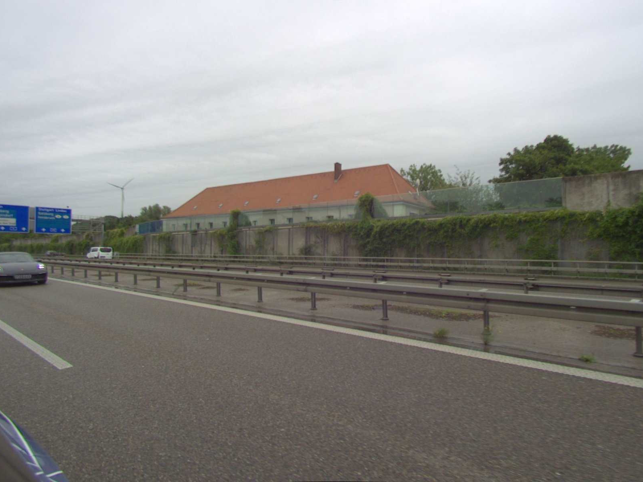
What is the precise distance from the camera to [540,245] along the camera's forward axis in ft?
80.3

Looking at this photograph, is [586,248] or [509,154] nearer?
[586,248]

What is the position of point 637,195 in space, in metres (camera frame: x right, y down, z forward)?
(17.71, -2.48, 21.69)

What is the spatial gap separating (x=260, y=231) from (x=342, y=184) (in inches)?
517

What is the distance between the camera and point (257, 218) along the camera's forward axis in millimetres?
55801

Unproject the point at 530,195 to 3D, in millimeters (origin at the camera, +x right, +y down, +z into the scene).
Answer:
(18424, -3884, 34584)

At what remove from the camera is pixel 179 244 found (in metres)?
58.6

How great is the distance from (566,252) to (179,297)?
891 inches

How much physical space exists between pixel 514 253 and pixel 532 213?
2.70m

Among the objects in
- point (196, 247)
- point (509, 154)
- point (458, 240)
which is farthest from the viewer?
point (196, 247)

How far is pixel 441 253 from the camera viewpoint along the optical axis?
29.5 meters

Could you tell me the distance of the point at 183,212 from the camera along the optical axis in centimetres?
6817

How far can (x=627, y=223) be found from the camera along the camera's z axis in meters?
21.4

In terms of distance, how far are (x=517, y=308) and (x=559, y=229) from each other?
21652mm

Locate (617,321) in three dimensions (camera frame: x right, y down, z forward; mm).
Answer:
(3688, 976, 4843)

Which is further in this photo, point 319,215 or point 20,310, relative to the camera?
point 319,215

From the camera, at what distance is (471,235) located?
90.4 feet

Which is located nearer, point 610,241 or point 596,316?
point 596,316

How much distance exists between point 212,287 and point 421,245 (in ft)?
65.8

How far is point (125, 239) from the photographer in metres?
76.9

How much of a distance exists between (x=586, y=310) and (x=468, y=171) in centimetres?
3192

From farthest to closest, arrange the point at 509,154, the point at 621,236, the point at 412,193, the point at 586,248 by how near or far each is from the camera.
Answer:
the point at 412,193, the point at 509,154, the point at 586,248, the point at 621,236

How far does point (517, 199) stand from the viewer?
33733 mm
